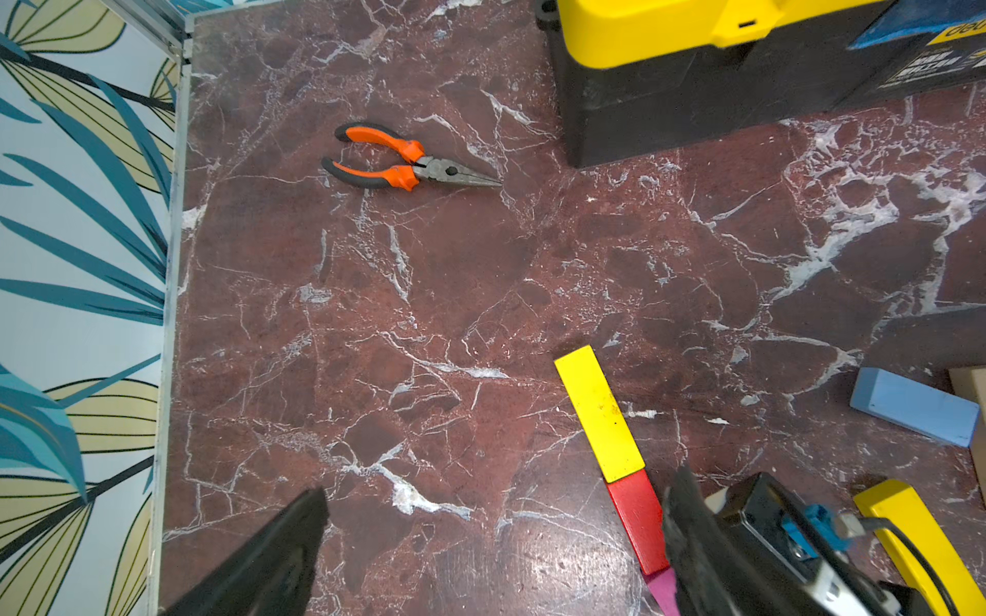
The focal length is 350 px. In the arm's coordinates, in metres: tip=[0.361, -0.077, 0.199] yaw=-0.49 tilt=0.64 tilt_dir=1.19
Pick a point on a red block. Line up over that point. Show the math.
Red block: at (631, 493)
Where the gripper would land: (512, 413)
Error right in the image ~ 0.085 m
Error up in the image ~ -0.049 m
Image right, in the arm's axes = (cos(yaw), sin(yaw)) = (cos(-0.49), sin(-0.49)) = (0.882, -0.471)
Image up, in the arm's axes = (-sin(yaw), cos(yaw)) = (0.471, 0.882)
Move = error right * image right + error up * image up = 0.085 * (0.882, -0.471) + (-0.049) * (0.471, 0.882) = (0.052, -0.083) m
New position = tip + move = (0.361, -0.077) + (0.052, -0.083) = (0.413, -0.160) m
Distance to move = sqrt(0.052**2 + (-0.083)**2) = 0.098 m
Already lined up (within 0.02 m)? 0.098 >= 0.02, so no
